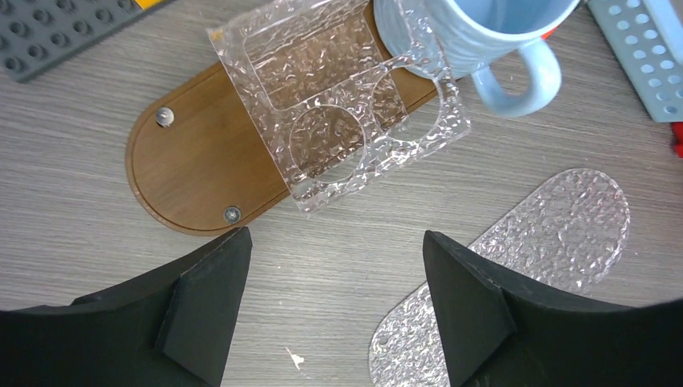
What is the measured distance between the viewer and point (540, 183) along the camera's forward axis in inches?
12.42

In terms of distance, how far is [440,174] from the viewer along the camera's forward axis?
0.30 m

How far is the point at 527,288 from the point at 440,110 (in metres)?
0.12

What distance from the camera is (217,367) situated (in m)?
0.11

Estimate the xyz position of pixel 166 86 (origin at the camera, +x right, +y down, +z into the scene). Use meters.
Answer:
(-0.127, -0.078, 0.250)

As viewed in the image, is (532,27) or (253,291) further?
(253,291)

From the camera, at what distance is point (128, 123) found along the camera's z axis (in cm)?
24.8

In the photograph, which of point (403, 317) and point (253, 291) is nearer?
point (253, 291)

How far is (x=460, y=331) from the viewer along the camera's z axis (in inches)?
4.11

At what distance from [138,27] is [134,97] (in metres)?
0.05

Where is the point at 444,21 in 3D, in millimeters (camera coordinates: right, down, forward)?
(53, -89, 179)

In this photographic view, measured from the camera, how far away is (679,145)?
33.1cm

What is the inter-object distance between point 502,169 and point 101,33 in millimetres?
324

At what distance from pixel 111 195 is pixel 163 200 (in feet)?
0.17

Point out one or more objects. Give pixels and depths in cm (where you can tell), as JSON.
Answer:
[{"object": "oval tray", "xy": [556, 230], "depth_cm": 32.4}, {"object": "clear holder", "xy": [338, 105]}]

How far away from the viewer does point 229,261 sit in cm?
12.3

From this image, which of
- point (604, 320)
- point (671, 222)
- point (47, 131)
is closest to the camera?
point (604, 320)

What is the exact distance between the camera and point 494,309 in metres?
0.08
